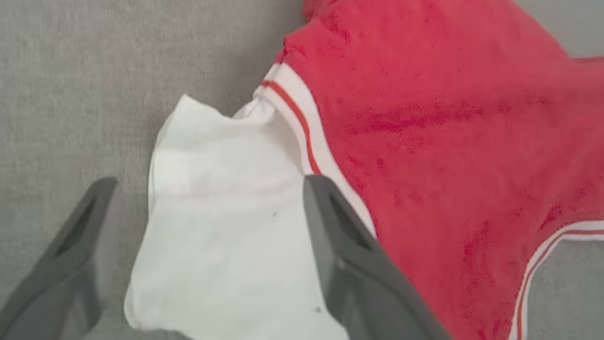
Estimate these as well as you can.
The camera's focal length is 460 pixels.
The point at (181, 57) sits 0.245 m from the camera.
Of the point at (277, 138) and the point at (437, 14), the one farther from the camera is the point at (437, 14).
From where the picture was taken, the point at (150, 275) is about 0.178 m away.
The distance from the camera to the point at (460, 251) is 0.263 m.
A straight line from the point at (150, 275) to the point at (181, 57) would be 0.125 m long.
Comparing how far the point at (225, 10) and the point at (190, 207) are from the camera, the farther is the point at (225, 10).
